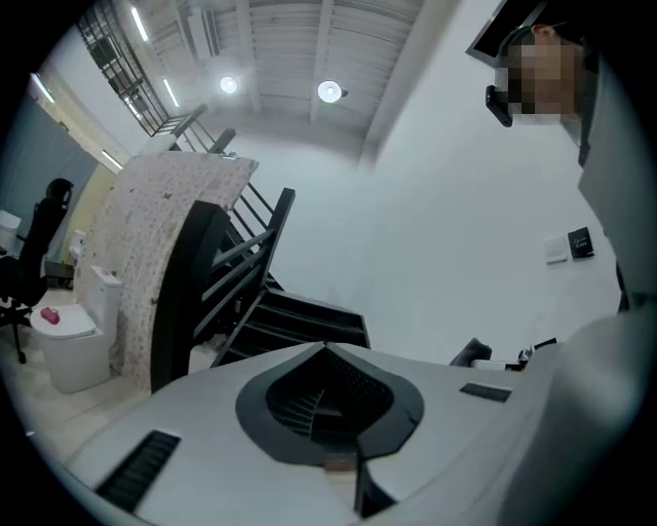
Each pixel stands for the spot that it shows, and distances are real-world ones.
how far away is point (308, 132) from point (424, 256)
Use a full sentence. Between point (424, 256) and point (308, 132), the distance is 431 cm.
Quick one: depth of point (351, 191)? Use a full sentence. Relative to the camera, point (351, 191) sits at a depth of 325 cm.
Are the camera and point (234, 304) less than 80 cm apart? Nope
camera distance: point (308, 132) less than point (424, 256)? Nope
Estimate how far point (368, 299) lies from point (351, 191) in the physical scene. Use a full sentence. As the crow flies, point (351, 191) to point (368, 299) is 245 cm.
